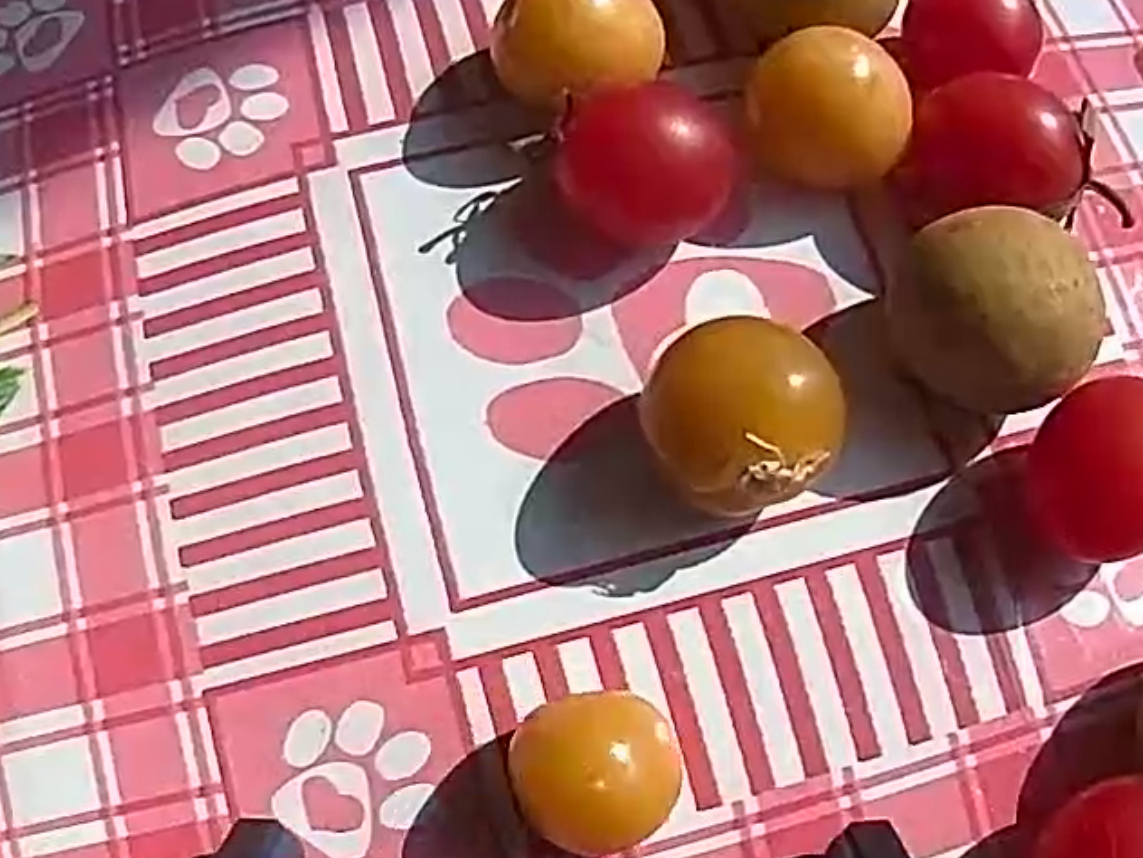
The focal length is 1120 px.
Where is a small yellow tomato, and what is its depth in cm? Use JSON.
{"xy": [599, 768], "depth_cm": 11.6}
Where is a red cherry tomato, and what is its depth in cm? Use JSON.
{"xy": [1111, 473], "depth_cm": 11.9}
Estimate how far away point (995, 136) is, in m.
0.129
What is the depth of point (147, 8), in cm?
15.2
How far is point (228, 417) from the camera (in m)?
0.138
